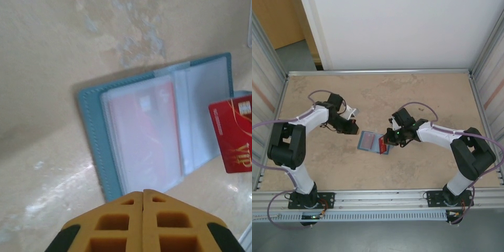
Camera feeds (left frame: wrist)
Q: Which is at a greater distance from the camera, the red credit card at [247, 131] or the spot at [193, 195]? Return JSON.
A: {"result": "spot at [193, 195]"}
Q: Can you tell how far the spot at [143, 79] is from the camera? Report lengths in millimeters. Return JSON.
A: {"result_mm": 146}
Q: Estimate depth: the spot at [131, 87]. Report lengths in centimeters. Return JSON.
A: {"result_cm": 13.9}
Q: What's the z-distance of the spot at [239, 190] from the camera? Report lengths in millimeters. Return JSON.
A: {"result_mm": 265}
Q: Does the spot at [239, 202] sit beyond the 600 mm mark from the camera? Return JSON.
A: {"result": false}
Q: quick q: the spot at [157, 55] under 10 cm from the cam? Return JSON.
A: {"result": false}
